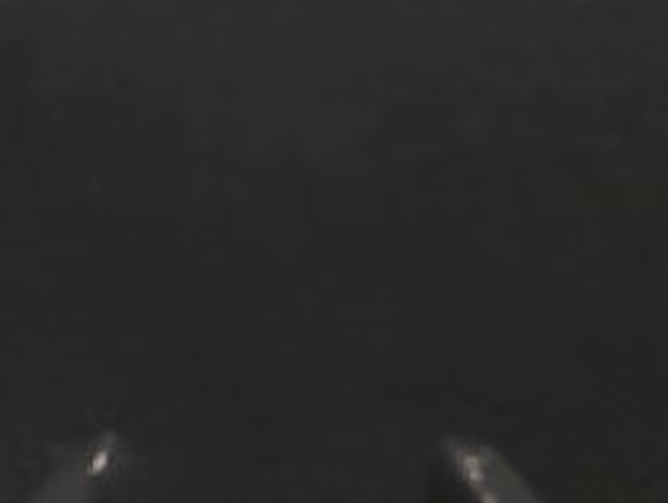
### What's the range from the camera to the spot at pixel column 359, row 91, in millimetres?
Close to 371 mm.

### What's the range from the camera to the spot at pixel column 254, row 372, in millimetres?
Close to 315 mm.

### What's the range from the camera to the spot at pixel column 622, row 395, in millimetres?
Close to 317 mm.

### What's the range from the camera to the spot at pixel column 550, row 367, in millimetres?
Close to 320 mm.

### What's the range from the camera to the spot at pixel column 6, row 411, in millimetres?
Close to 306 mm.

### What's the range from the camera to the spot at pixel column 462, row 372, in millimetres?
Close to 318 mm.

